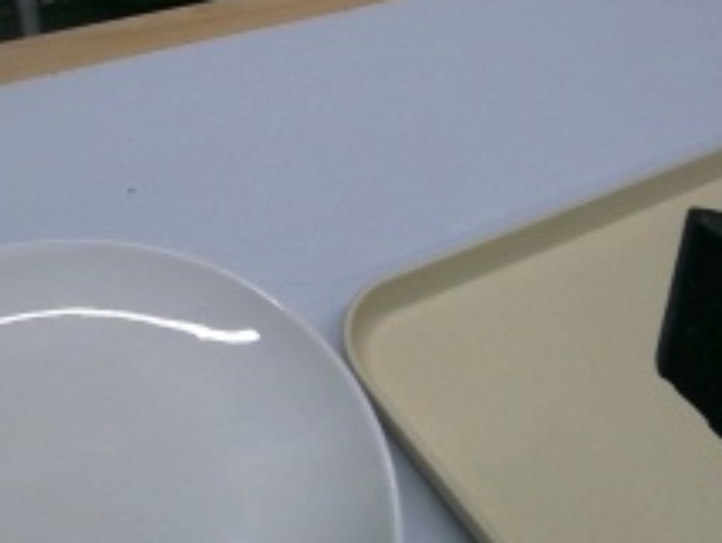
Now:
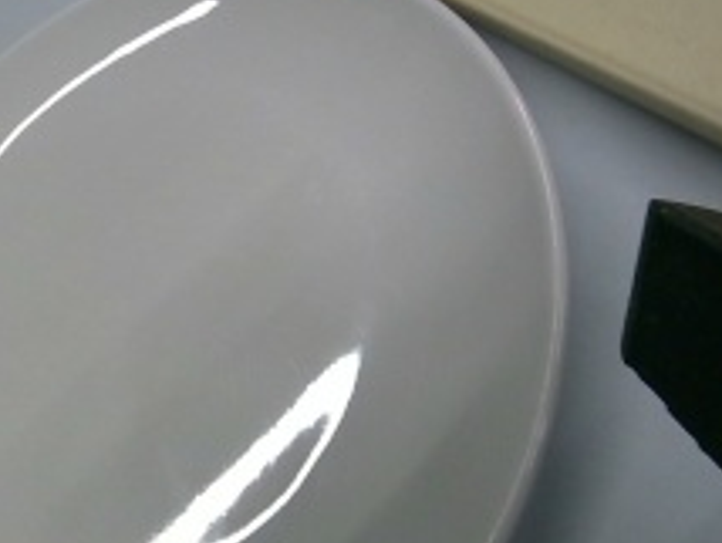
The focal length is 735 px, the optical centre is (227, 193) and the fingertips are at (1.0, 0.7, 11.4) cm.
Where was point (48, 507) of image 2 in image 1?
out of view
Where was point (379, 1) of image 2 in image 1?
[313, 364]
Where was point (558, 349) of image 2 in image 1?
out of view
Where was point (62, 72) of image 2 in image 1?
[37, 299]
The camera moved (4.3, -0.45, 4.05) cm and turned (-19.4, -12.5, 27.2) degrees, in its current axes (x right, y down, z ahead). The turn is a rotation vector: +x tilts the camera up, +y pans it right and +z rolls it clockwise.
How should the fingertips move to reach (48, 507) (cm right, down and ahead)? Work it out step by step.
Same point in image 1: out of view, so can't triangulate
Depth ≈ 16.5 cm
Right of the camera = (x - centre x) · depth / focal length = (48 - 227) · 16.5 / 735 = -4.0 cm
Down from the camera = (y - centre y) · depth / focal length = (507 - 193) · 16.5 / 735 = 7.0 cm
From the fingertips = (right, down, depth) - fingertips = (-4.0, 7.0, 16.5) - (1.0, 0.7, 11.4) = (-5.0, 6.3, 5.1) cm
Between the fingers? no
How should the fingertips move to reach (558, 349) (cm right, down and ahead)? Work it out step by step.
Same point in image 1: out of view, so can't triangulate
Depth ≈ 12.5 cm
Right of the camera = (x - centre x) · depth / focal length = (558 - 227) · 12.5 / 735 = 5.6 cm
Down from the camera = (y - centre y) · depth / focal length = (349 - 193) · 12.5 / 735 = 2.7 cm
From the fingertips = (right, down, depth) - fingertips = (5.6, 2.7, 12.5) - (1.0, 0.7, 11.4) = (4.6, 2.0, 1.1) cm
Between the fingers? no
